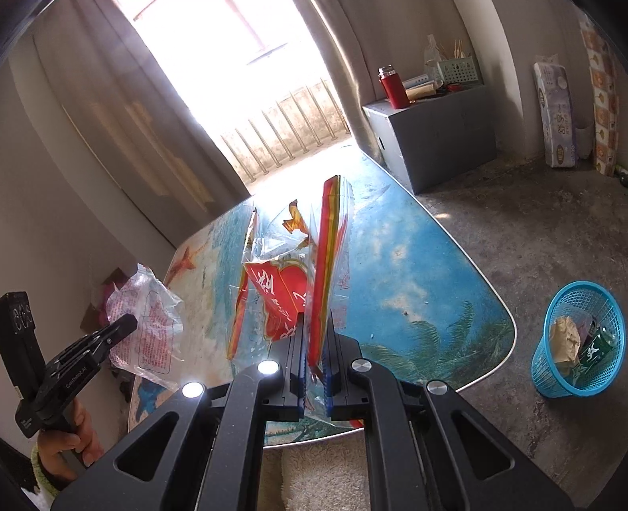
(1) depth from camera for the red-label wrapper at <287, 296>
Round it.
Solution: Looks like 12 cm.
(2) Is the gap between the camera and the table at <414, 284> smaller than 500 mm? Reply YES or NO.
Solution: YES
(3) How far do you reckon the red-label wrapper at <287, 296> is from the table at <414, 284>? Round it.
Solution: The distance is about 17 cm.
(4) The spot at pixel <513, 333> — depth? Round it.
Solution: Approximately 15 cm.
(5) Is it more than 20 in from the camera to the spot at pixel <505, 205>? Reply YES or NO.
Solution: YES
